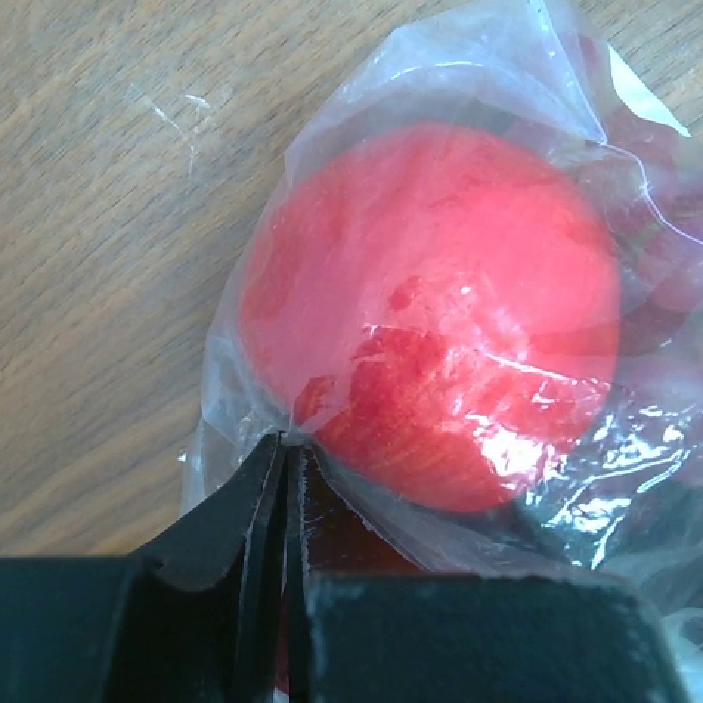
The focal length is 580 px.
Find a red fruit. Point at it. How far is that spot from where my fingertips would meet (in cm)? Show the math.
Where the fingertips would meet: at (289, 448), depth: about 14.8 cm
Red fruit: at (427, 304), depth: about 10.2 cm
Forward = object depth - fingertip depth = 10.2 - 14.8 = -4.6 cm
Right of the fingertips: about 2.7 cm
Down from the fingertips: about -3.3 cm
Total distance = sqrt(forward^2 + right^2 + down^2) = sqrt((-4.6)^2 + 2.7^2 + (-3.3)^2) = 6.3 cm
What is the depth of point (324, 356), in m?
0.109
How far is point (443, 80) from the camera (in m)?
0.139
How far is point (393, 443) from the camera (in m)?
0.109
